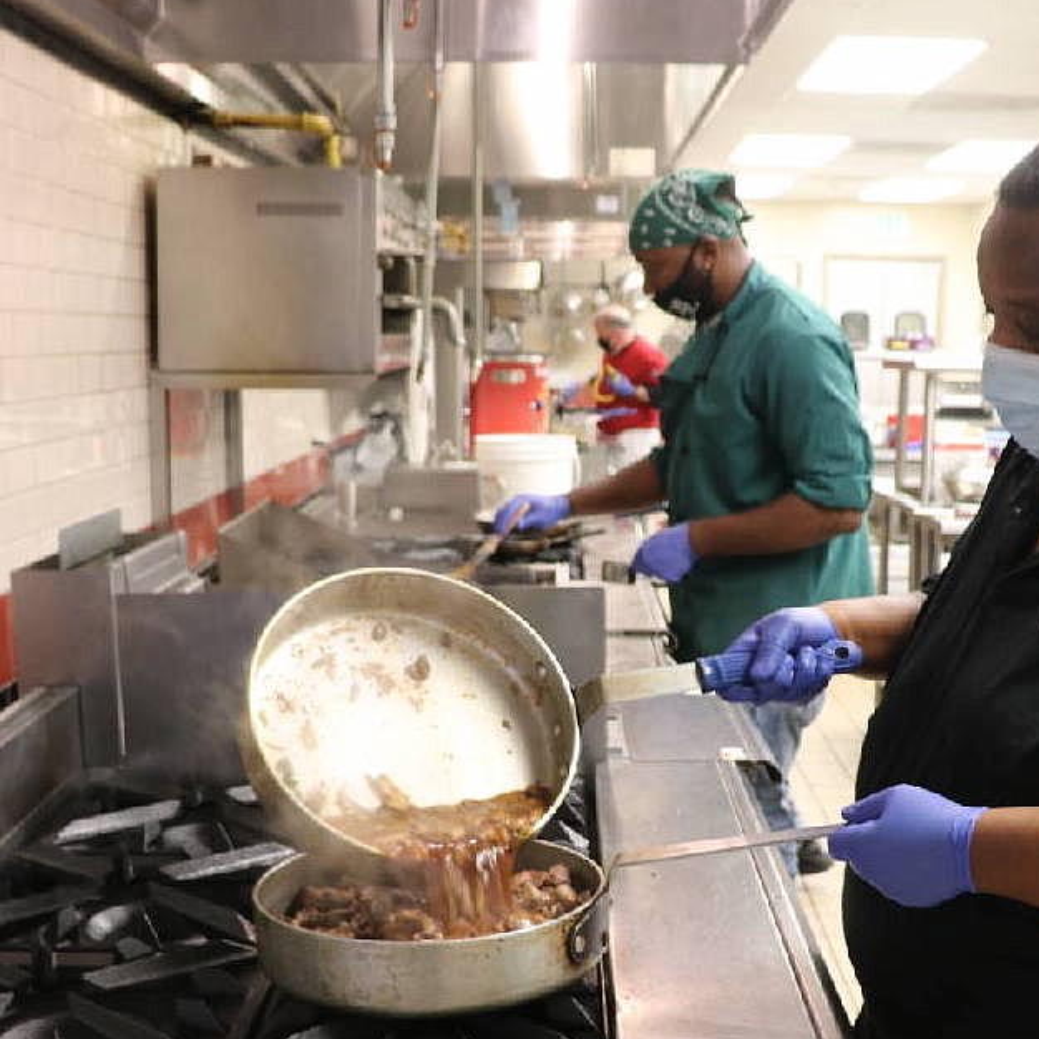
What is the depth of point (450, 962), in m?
1.194
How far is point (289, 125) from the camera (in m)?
3.223
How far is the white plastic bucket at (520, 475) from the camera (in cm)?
450.0
